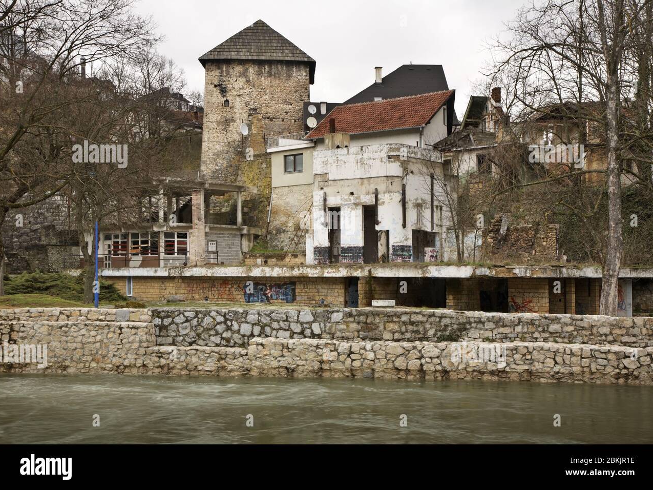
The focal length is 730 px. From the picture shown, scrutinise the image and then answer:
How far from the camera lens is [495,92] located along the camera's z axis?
4068 centimetres

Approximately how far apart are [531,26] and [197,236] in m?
31.1

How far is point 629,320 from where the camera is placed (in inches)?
668

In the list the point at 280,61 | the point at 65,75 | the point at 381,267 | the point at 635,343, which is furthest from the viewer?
the point at 280,61

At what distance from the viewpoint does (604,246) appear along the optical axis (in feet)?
92.5

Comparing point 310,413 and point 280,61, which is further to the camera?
point 280,61

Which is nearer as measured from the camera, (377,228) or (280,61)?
(377,228)

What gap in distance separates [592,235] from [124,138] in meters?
16.3

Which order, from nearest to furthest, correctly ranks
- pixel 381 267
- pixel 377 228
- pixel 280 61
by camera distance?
pixel 381 267 < pixel 377 228 < pixel 280 61

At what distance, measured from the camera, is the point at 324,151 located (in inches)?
1475

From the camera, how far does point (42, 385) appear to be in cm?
1744

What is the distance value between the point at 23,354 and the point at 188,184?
2664cm

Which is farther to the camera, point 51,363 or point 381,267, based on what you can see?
point 381,267

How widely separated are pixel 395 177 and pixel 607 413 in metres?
22.7

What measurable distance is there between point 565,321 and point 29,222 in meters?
42.1

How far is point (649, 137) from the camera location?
20.2m

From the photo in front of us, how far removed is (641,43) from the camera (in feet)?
63.6

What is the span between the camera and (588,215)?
22.1 meters

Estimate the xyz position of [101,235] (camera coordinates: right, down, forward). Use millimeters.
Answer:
(-15194, -639, 48985)

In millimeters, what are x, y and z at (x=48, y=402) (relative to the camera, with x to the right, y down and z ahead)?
(-5914, 3338, 15452)

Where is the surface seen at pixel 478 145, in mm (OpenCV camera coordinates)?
(8657, -5688, 41459)

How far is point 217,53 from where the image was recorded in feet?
189

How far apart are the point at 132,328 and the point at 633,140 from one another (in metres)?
13.9
